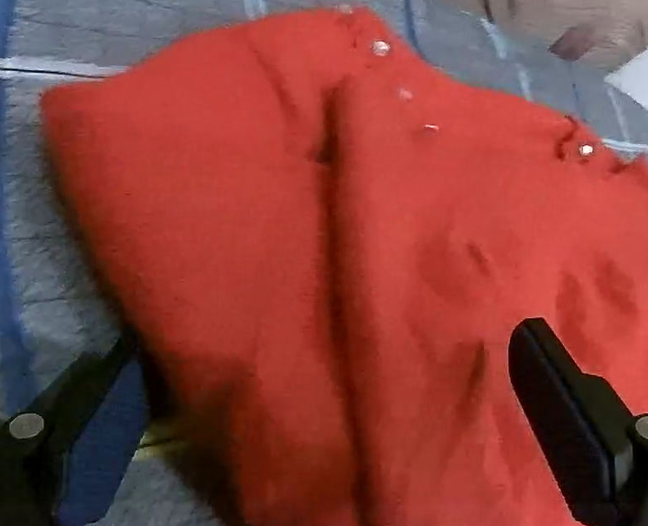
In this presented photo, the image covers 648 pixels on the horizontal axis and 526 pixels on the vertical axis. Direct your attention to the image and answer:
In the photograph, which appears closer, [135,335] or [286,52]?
[135,335]

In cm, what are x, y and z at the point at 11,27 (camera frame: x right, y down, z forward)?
(-9.7, -6.7, 12.3)

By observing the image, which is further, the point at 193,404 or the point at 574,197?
the point at 574,197

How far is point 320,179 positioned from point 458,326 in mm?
57

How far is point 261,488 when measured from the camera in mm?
100

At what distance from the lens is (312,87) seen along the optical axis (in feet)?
0.578

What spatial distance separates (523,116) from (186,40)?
20.6 centimetres

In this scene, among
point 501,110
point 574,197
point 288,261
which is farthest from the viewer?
point 501,110

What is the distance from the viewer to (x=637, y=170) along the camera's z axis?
1.043 ft

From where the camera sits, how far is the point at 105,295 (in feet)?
0.383

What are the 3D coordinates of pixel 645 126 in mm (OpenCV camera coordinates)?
(393, -153, 519)

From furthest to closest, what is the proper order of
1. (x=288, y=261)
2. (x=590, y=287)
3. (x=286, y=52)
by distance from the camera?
1. (x=590, y=287)
2. (x=286, y=52)
3. (x=288, y=261)

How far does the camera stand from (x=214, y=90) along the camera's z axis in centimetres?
14.7

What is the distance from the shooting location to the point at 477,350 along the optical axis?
133 millimetres

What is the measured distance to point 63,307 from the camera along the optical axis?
4.28 inches

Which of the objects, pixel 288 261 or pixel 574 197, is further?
pixel 574 197

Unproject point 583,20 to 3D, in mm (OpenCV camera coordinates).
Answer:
(226, -202, 365)

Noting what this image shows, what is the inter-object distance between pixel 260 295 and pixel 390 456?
0.045 metres

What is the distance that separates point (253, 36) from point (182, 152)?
0.074 meters

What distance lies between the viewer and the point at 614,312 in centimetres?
20.1

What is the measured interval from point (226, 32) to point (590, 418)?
0.160 metres

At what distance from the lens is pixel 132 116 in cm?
11.4

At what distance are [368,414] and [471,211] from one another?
97 mm
